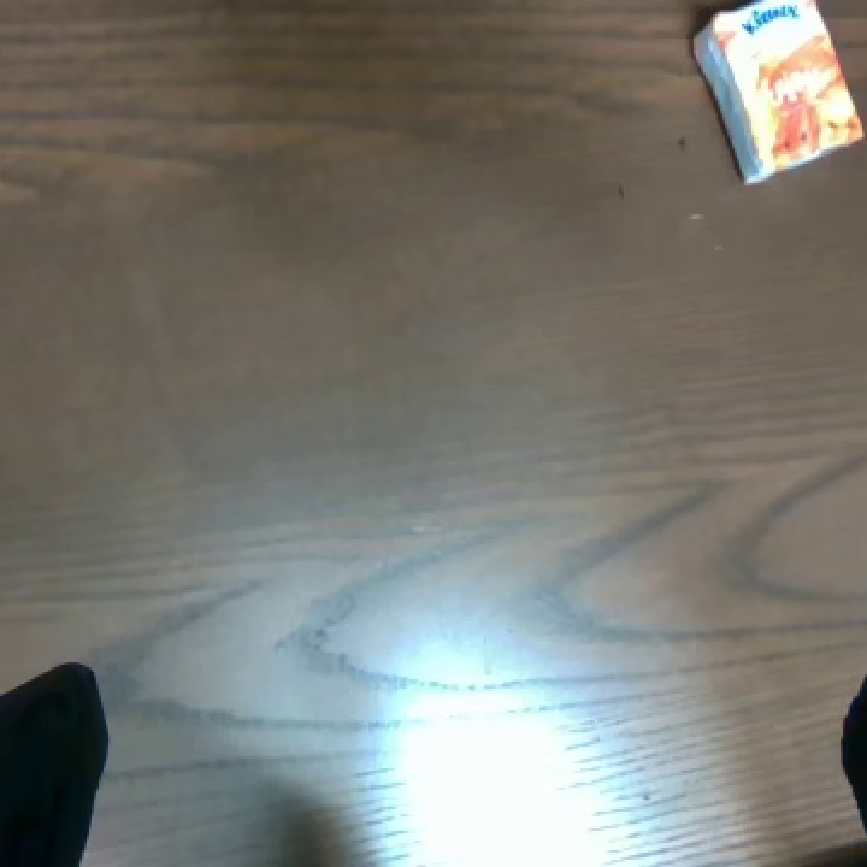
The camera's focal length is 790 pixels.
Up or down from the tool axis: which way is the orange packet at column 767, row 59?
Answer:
In gripper coordinates, the vertical direction toward the orange packet at column 767, row 59 is up.
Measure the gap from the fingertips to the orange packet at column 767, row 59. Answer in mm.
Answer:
Right now, the orange packet at column 767, row 59 is 343 millimetres from the gripper tips.
